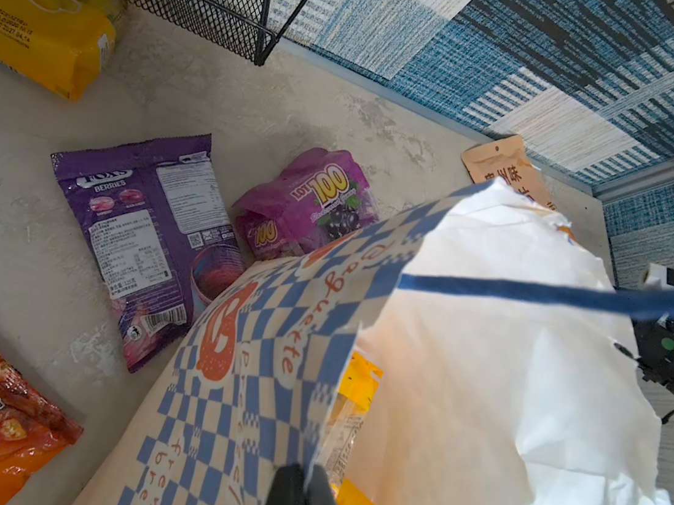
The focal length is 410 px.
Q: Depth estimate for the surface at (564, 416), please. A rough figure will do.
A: Looks like 26 cm.
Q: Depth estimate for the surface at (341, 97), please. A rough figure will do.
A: Looks like 53 cm.
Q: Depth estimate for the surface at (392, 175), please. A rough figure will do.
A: Looks like 55 cm.
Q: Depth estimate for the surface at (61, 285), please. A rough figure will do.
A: Looks like 31 cm.
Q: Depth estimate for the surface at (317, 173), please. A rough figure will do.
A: Looks like 41 cm.
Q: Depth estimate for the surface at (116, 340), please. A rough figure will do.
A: Looks like 32 cm.
